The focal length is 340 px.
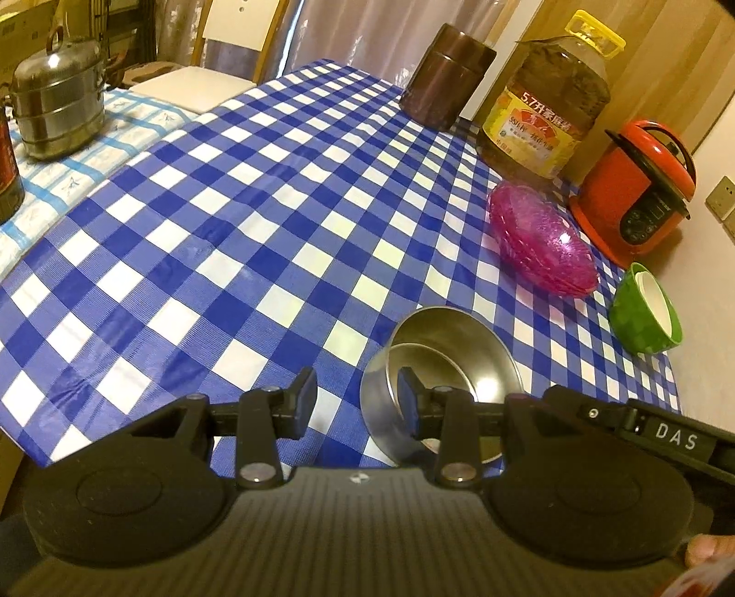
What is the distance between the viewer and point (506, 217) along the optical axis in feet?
1.20

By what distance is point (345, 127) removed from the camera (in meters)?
0.45

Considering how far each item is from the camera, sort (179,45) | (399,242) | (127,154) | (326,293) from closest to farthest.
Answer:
(326,293) < (399,242) < (127,154) < (179,45)

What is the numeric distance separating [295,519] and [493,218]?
0.37 m

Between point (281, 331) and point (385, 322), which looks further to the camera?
point (385, 322)

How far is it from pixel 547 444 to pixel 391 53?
5.366 feet

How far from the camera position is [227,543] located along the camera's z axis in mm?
40

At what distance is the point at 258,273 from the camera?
0.26 metres

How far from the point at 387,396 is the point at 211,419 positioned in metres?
0.11

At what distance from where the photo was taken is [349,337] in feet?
0.82

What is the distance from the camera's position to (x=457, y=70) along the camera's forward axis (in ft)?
1.58

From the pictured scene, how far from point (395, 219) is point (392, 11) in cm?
138.0

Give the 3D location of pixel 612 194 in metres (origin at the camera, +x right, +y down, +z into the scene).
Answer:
(0.465, -0.176, 0.484)

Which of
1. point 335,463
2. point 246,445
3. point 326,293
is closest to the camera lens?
point 246,445

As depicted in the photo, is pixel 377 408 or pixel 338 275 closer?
pixel 377 408

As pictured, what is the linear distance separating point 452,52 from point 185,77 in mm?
1124

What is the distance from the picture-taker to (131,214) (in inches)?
9.37

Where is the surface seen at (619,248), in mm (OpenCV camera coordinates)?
(502, -82, 516)

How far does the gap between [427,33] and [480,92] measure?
0.90 meters

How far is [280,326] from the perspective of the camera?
0.24 meters

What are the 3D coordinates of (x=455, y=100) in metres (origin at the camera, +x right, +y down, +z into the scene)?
(0.175, -0.343, 0.533)

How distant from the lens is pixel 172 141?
1.002ft

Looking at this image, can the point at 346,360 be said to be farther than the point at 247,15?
No
